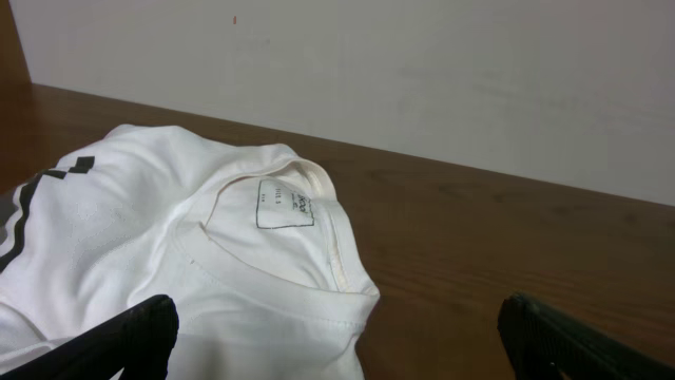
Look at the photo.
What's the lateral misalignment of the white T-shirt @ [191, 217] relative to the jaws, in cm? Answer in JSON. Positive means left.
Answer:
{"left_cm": 10.1}
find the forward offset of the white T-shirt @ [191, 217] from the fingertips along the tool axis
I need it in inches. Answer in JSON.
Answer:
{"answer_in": 5.2}
